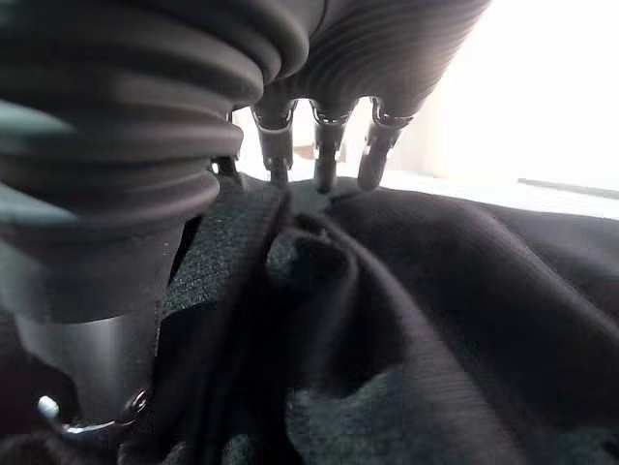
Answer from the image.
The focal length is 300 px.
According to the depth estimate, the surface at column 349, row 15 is 3 in from the camera.
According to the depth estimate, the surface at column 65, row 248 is 2 in from the camera.
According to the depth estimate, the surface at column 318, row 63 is 3 in from the camera.
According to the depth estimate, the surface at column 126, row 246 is 2 in from the camera.
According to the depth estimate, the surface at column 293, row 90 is 4 in from the camera.
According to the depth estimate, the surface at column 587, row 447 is 3 in from the camera.
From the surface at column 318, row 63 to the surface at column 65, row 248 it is 3 in.
